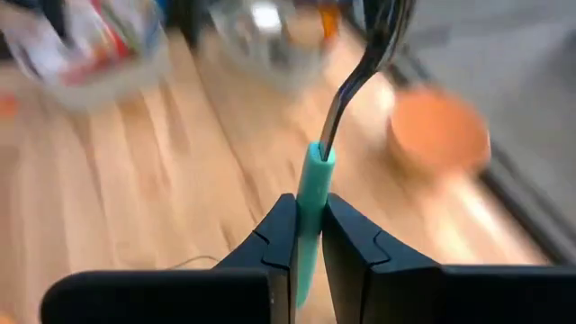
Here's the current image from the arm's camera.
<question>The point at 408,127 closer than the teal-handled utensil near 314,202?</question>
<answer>No</answer>
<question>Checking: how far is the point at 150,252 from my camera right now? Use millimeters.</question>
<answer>About 363 mm</answer>
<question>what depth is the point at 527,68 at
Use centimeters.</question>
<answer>About 201.6 cm</answer>
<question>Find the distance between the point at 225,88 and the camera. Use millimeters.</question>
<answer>About 520 mm</answer>
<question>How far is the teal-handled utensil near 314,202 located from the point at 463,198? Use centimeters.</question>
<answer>About 45.0 cm</answer>
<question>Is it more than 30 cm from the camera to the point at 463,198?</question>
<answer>Yes</answer>
